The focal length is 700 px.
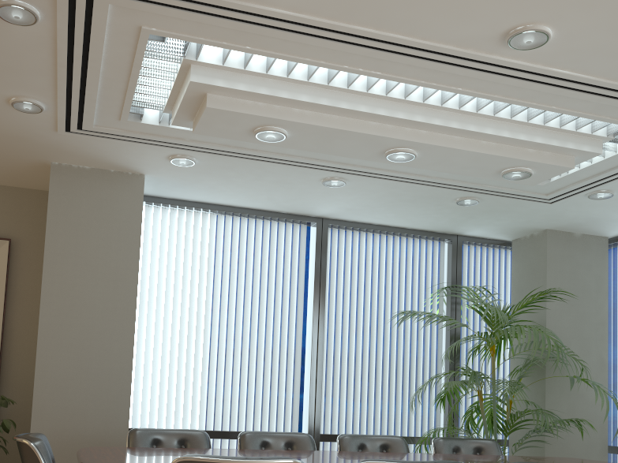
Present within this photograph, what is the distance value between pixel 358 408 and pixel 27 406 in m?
3.35

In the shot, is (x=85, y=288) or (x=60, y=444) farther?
(x=85, y=288)

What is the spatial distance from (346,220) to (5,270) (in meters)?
3.47

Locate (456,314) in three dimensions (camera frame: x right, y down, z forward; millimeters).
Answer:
(1636, 920, 7760)

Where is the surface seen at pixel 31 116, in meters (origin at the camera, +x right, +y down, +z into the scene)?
(-1.97, -0.81, 5.02)

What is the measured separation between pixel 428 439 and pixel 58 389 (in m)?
3.79

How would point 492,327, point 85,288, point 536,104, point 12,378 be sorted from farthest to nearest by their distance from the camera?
point 492,327 > point 12,378 > point 85,288 > point 536,104

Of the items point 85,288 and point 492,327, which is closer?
point 85,288

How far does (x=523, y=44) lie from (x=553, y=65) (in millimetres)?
368

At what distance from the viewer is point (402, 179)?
6.09m

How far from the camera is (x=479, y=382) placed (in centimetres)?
625

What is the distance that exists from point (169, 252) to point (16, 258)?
145 cm

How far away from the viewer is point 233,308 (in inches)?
276

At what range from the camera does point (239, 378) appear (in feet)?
22.7

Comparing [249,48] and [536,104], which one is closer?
[249,48]

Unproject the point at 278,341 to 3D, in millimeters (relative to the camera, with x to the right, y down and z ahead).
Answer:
(-315, 1135, 7110)

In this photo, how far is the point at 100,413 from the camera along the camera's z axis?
565 centimetres

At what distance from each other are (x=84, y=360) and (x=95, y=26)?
9.73ft

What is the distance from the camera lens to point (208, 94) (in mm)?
4339

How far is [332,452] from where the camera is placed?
496 cm

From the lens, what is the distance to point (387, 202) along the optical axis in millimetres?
6816

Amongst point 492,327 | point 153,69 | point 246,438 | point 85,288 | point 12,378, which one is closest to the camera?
point 153,69

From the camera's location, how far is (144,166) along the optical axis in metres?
6.00
